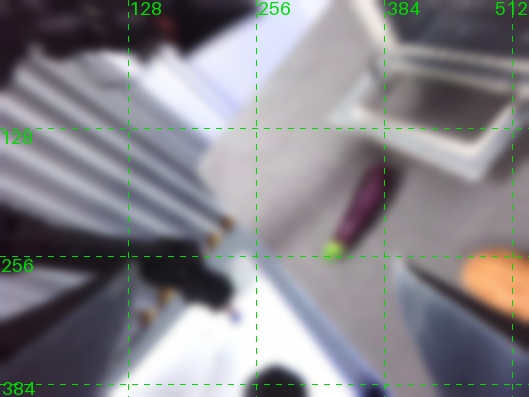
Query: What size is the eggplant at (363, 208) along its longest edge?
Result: 14.9 centimeters.
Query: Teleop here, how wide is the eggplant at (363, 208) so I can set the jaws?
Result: 3.9 centimeters.
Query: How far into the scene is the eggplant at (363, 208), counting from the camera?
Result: 53.9 centimeters.
